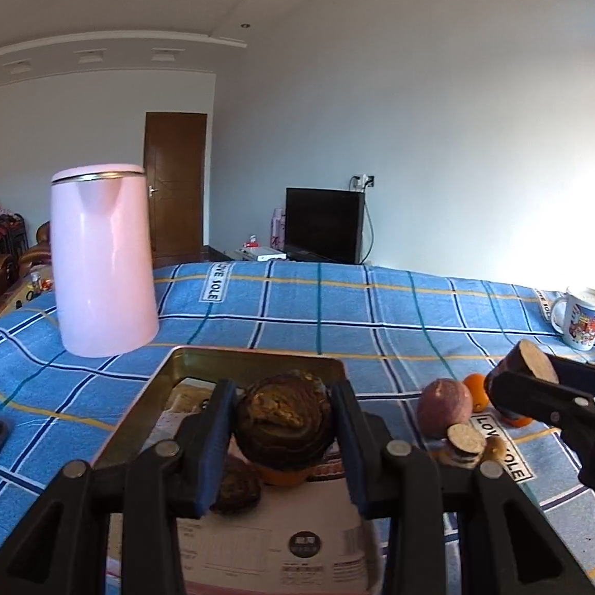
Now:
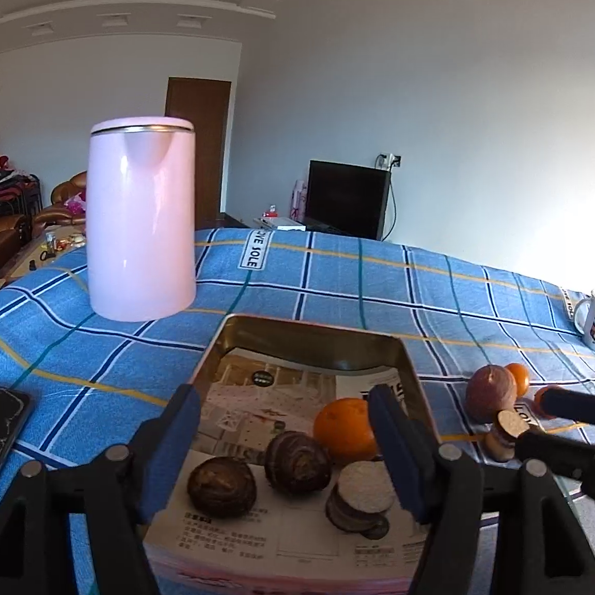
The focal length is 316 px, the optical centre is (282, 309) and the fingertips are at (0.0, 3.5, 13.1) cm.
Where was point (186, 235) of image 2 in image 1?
[143, 273]
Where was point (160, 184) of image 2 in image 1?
[115, 226]
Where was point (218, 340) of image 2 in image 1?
[163, 371]
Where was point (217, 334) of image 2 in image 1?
[160, 366]
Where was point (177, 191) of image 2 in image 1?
[131, 232]
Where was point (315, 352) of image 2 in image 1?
[259, 378]
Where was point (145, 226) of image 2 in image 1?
[104, 267]
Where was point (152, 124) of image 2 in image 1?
[103, 172]
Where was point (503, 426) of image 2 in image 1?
[453, 441]
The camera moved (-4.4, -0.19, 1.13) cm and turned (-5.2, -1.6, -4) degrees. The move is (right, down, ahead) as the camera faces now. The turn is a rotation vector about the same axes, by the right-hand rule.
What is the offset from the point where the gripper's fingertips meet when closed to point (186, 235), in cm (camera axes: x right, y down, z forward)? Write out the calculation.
Match in image 1: (143, 273)
Lens distortion: too large to triangulate
Depth ≈ 33.8 cm
Right of the camera ≈ -10.9 cm
Down from the camera ≈ -8.3 cm
From the fingertips = (right, down, depth) - fingertips = (-10.9, -8.3, 33.8) - (0.0, 3.5, 13.1) = (-10.9, -11.8, 20.7) cm
Between the fingers? no
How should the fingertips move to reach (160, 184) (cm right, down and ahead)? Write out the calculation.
Match in image 1: (115, 226)
Lens distortion: too large to triangulate
Depth ≈ 27.8 cm
Right of the camera ≈ -12.0 cm
Down from the camera ≈ -12.3 cm
From the fingertips = (right, down, depth) - fingertips = (-12.0, -12.3, 27.8) - (0.0, 3.5, 13.1) = (-12.0, -15.8, 14.7) cm
Between the fingers? no
